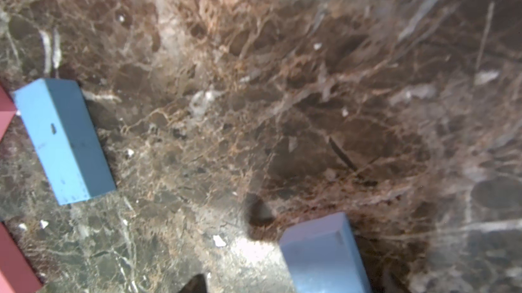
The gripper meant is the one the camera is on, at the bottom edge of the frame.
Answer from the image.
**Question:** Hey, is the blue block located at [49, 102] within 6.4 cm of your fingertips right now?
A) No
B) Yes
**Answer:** A

